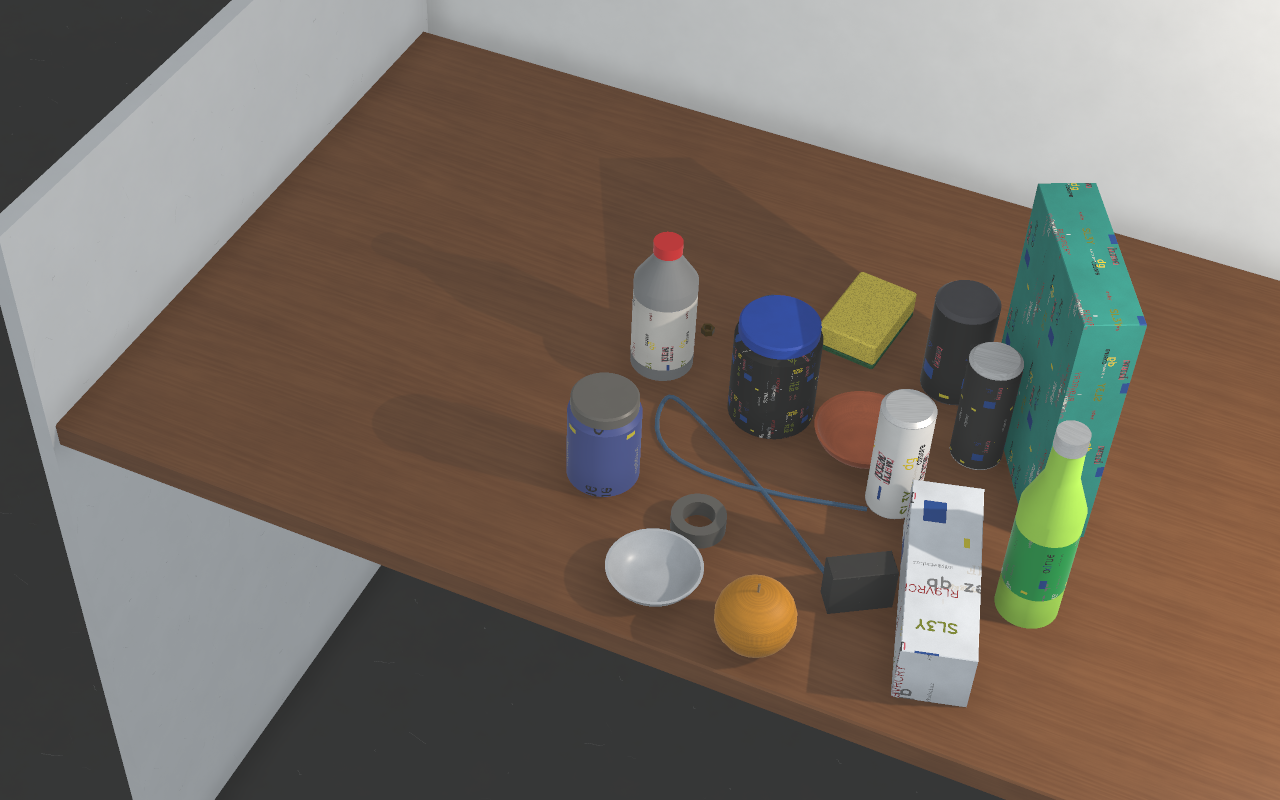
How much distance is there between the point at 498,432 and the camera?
6.391 ft

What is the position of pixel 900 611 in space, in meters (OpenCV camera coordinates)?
(0.237, 0.192, 1.753)

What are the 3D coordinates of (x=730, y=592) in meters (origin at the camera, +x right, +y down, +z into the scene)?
(0.081, 0.173, 1.730)

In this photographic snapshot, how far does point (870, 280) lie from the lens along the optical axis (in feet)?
6.835

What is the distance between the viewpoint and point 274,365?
2.005 meters

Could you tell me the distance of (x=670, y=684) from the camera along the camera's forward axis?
2748 millimetres

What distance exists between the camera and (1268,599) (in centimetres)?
182.8

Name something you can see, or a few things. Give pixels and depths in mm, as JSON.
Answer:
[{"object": "can", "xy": [957, 336], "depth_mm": 1927}]

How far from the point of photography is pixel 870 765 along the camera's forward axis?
2662mm

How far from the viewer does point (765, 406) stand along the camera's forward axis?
1.915m

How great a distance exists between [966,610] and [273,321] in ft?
2.644

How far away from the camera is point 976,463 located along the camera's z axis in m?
1.923

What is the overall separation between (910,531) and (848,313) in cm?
33.9

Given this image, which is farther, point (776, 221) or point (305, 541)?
point (305, 541)

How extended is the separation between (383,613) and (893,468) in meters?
1.192

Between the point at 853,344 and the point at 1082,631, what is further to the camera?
the point at 853,344

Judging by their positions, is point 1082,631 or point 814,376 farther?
point 814,376

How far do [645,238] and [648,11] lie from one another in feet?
1.020
